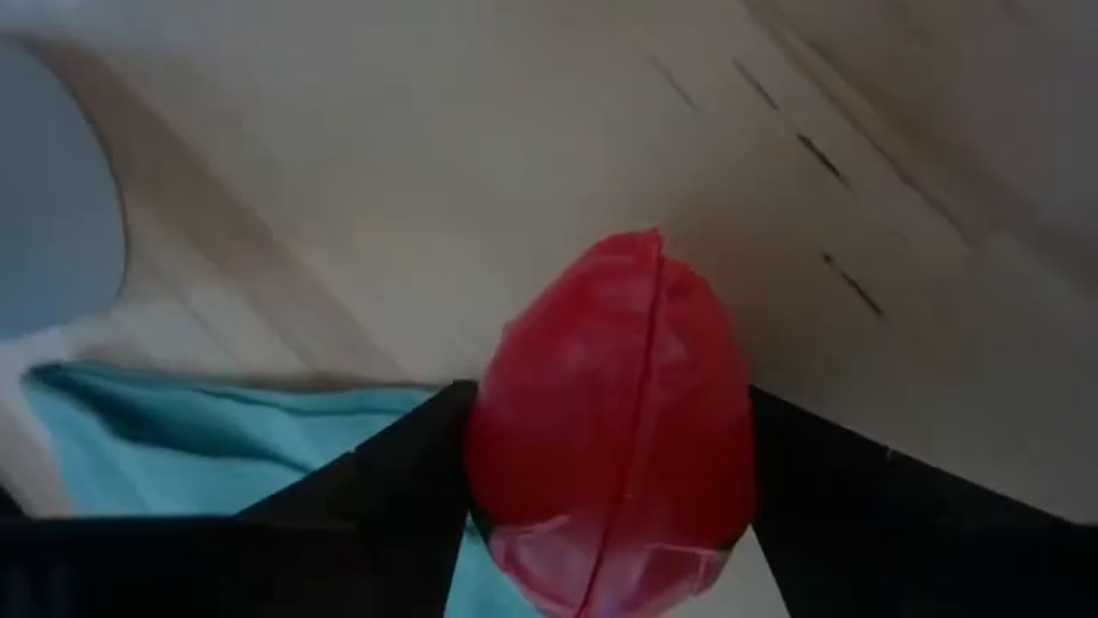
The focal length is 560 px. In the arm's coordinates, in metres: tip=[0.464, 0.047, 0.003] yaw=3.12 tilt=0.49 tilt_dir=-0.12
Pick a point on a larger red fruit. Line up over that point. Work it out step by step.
Larger red fruit: pixel (611, 454)
Where the gripper would land: (604, 410)
Gap right in the picture ≈ 0.015 m
Gap up in the picture ≈ 0.011 m (measured in the arm's xy plane; from this camera angle, the point appears below the landing spot)
Picture right, in the arm's axes = (cos(yaw), sin(yaw)) = (cos(3.12), sin(3.12)) = (-1.000, 0.022)
Picture up, in the arm's axes = (-sin(yaw), cos(yaw)) = (-0.022, -1.000)
Move = gap right * picture right + gap up * picture up = 0.015 * (-1.000, 0.022) + 0.011 * (-0.022, -1.000) = (-0.015, -0.011) m
New position = tip + move = (0.464, 0.047) + (-0.015, -0.011) = (0.449, 0.036) m
Length of the move = sqrt((-0.015)^2 + (-0.011)^2) = 0.019 m
Already lined up (within 0.02 m)? 0.019 < 0.02, so yes
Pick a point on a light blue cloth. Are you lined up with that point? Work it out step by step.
Light blue cloth: pixel (174, 447)
Where the gripper would land: (604, 410)
Gap right in the picture ≈ -0.140 m
Gap up in the picture ≈ -0.041 m
Picture right, in the arm's axes = (cos(yaw), sin(yaw)) = (cos(3.12), sin(3.12)) = (-1.000, 0.022)
Picture up, in the arm's axes = (-sin(yaw), cos(yaw)) = (-0.022, -1.000)
Move = gap right * picture right + gap up * picture up = -0.140 * (-1.000, 0.022) + (-0.041) * (-0.022, -1.000) = (0.141, 0.038) m
New position = tip + move = (0.464, 0.047) + (0.141, 0.038) = (0.605, 0.085) m
Length of the move = sqrt(0.141^2 + 0.038^2) = 0.146 m
Lined up (within 0.02 m)? 0.146 >= 0.02, so no
